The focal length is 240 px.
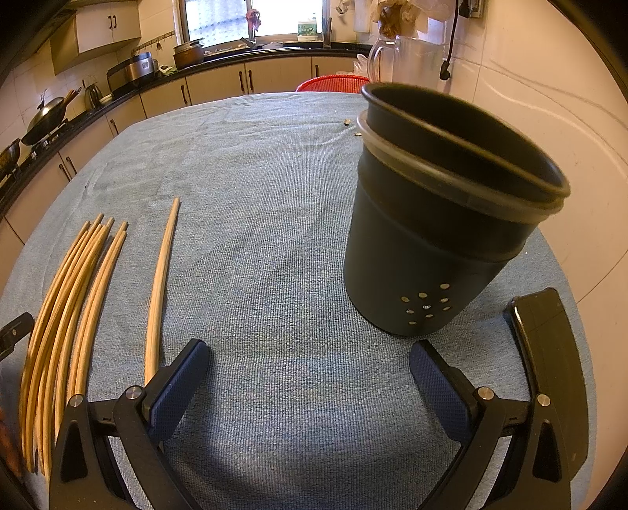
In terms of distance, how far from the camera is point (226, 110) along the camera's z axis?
1.108 ft

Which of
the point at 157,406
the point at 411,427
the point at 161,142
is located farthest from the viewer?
the point at 161,142

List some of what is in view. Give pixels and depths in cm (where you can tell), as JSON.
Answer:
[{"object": "single chopstick", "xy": [161, 286], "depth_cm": 12.9}, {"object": "red basket", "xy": [334, 83], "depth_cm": 67.0}, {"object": "dark utensil holder", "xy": [436, 220], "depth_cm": 5.6}, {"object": "clear jug", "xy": [408, 59]}]

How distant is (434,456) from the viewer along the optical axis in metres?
0.08

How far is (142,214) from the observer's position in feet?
0.57

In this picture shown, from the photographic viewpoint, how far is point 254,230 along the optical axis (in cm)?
15.8

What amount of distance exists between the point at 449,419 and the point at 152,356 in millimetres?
138

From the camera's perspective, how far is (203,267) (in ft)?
0.46

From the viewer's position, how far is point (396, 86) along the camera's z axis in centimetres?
7.2

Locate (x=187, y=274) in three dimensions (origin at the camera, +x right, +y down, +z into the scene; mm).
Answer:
(-76, 2, 137)

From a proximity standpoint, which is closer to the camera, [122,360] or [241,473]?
[241,473]

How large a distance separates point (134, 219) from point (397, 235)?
0.703 ft

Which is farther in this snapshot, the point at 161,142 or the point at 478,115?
the point at 161,142

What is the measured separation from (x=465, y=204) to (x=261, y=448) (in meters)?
0.12

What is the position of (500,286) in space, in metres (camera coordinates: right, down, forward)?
(0.135, 0.011, 0.130)

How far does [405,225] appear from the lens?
65 mm

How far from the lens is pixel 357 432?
0.289ft

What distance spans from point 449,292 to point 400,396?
5.6 cm
